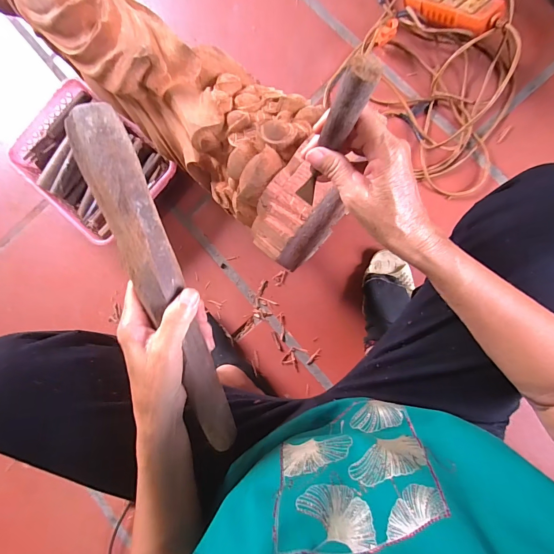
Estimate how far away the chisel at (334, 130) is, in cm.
29.8
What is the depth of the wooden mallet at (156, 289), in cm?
30.6
